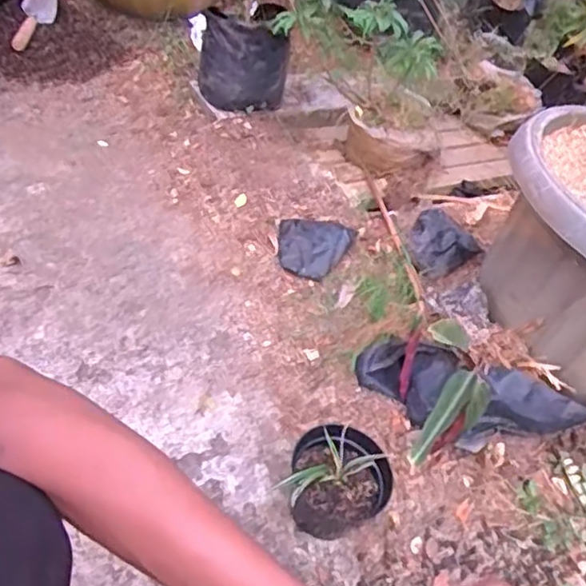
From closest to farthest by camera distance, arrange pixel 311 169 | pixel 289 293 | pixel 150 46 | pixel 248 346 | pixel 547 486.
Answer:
pixel 547 486, pixel 248 346, pixel 289 293, pixel 311 169, pixel 150 46

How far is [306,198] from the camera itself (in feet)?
4.668

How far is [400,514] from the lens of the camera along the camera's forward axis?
88.6cm

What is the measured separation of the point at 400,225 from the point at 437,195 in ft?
0.657

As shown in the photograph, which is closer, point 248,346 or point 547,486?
point 547,486

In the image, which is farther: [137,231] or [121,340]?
[137,231]

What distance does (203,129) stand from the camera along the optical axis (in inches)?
62.34

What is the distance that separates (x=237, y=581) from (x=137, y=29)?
78.50 inches

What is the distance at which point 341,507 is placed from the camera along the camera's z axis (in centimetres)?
81.3

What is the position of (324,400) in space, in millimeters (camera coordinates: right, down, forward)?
(48, 166, 997)

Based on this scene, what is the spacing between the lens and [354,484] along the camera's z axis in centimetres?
83.0

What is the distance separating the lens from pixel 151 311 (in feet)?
3.560

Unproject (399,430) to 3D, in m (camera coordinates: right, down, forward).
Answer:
(0.159, 0.206, 0.967)

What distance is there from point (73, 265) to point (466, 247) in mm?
749

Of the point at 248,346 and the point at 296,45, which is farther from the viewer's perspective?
the point at 296,45

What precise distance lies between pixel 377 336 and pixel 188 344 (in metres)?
0.310

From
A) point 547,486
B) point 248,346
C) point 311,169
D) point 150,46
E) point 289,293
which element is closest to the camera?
point 547,486

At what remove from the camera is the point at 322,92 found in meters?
1.815

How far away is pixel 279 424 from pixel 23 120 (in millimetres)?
1035

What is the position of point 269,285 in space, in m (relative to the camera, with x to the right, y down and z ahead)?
(-0.044, -0.015, 1.190)

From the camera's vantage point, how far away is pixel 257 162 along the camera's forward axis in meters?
1.514

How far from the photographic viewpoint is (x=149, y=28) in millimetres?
1995

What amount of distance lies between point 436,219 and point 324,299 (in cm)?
28.2
